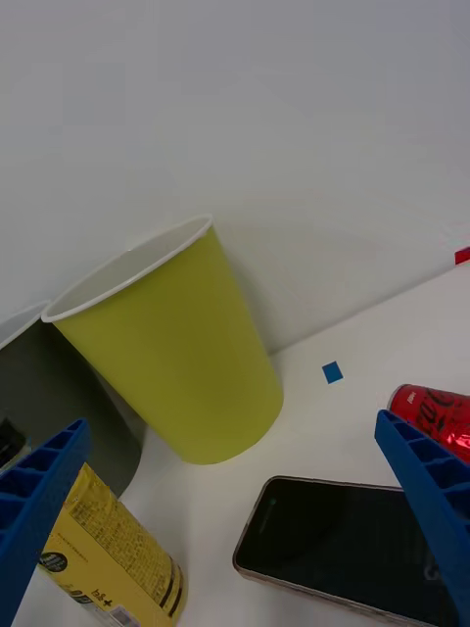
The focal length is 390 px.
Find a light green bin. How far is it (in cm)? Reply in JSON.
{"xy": [176, 343], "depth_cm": 35.8}
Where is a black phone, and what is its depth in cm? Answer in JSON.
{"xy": [343, 544], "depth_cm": 24.7}
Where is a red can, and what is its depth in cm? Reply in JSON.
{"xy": [439, 413], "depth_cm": 28.4}
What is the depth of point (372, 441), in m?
0.354
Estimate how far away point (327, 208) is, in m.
0.490
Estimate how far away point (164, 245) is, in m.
0.494
